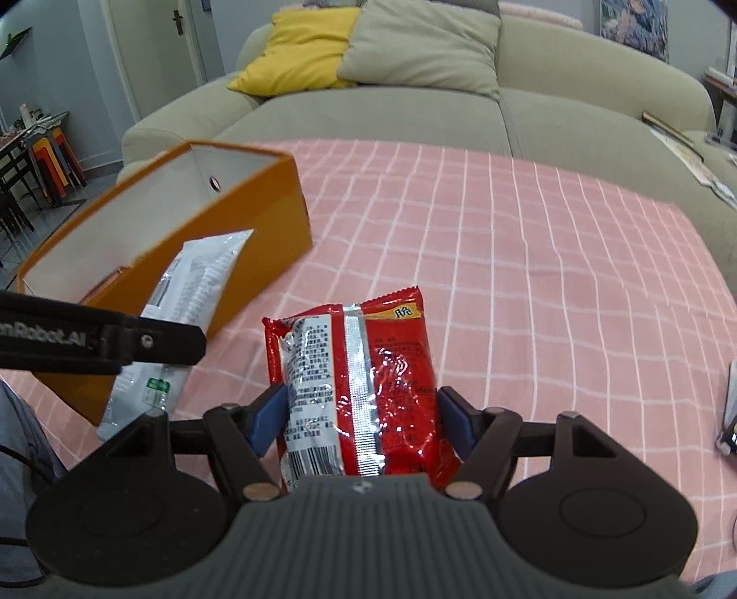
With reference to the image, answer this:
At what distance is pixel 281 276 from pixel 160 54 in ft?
9.049

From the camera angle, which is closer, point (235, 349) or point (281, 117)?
point (235, 349)

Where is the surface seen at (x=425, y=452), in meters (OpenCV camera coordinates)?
(0.021, 0.050, 0.114)

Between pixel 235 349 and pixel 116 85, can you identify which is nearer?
pixel 235 349

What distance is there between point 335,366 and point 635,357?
28.7 cm

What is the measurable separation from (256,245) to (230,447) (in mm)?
262

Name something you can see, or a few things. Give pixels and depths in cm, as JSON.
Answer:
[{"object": "orange box", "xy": [257, 209], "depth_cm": 28.8}, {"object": "pink checked tablecloth", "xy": [529, 276], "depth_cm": 32.2}, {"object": "red snack packet", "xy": [363, 368], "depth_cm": 13.2}, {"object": "white packet", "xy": [193, 286], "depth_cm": 16.1}]

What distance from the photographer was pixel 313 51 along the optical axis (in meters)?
0.810

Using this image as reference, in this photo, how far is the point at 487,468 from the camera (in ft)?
0.209

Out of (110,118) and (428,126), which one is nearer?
(428,126)

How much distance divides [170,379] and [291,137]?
63.0 centimetres

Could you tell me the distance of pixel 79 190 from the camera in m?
1.796

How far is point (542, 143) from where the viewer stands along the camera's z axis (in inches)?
21.78

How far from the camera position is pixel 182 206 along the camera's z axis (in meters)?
0.419

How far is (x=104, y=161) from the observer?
1.818 m

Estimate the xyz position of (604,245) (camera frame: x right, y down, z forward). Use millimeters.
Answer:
(296, -82, 348)

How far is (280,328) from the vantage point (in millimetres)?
157

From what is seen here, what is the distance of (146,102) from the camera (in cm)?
178.4
